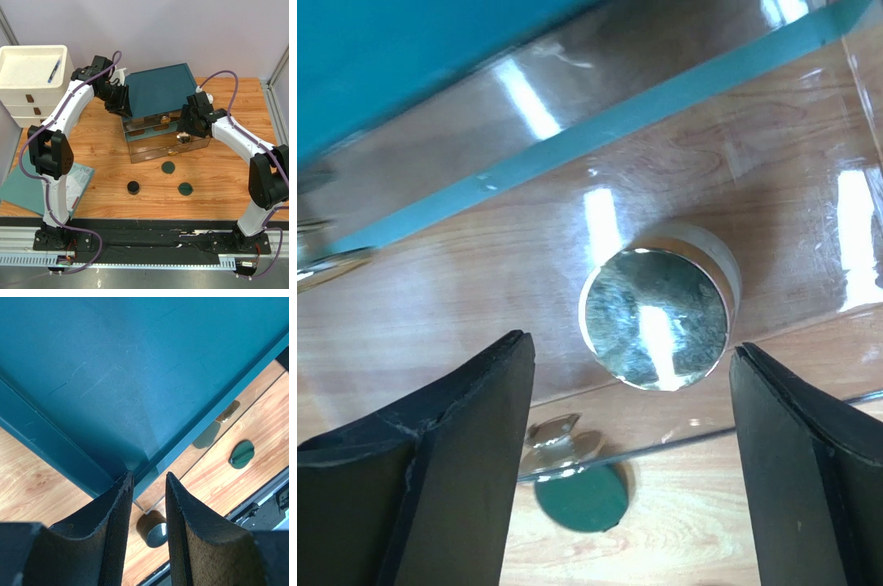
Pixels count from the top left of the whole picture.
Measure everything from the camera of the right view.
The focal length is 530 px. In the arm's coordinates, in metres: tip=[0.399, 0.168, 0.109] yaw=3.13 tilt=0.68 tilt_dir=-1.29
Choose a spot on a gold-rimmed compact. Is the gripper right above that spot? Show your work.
Gold-rimmed compact: at (657, 315)
Where the gripper would land: (648, 325)
Gap right in the image ≈ 0.003 m
Gap up in the image ≈ 0.003 m
Image right, in the arm's axes = (cos(yaw), sin(yaw)) = (cos(3.13), sin(3.13)) = (-1.000, 0.012)
Image up, in the arm's axes = (-sin(yaw), cos(yaw)) = (-0.012, -1.000)
Move = gap right * image right + gap up * image up = 0.003 * (-1.000, 0.012) + 0.003 * (-0.012, -1.000) = (-0.003, -0.003) m
Goal = tip + move = (0.399, 0.168) + (-0.003, -0.003) = (0.396, 0.165) m
Distance to move = sqrt((-0.003)^2 + (-0.003)^2) = 0.004 m
Lined up (within 0.02 m)? 0.004 < 0.02, so yes
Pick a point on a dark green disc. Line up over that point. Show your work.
Dark green disc: at (580, 498)
Where the gripper would land: (648, 325)
Gap right in the image ≈ -0.051 m
Gap up in the image ≈ -0.118 m
Image right, in the arm's axes = (cos(yaw), sin(yaw)) = (cos(3.13), sin(3.13)) = (-1.000, 0.012)
Image up, in the arm's axes = (-sin(yaw), cos(yaw)) = (-0.012, -1.000)
Move = gap right * image right + gap up * image up = -0.051 * (-1.000, 0.012) + (-0.118) * (-0.012, -1.000) = (0.052, 0.117) m
Goal = tip + move = (0.399, 0.168) + (0.052, 0.117) = (0.451, 0.285) m
Distance to move = sqrt(0.052^2 + 0.117^2) = 0.128 m
Already lined up (within 0.02 m)? 0.128 >= 0.02, so no
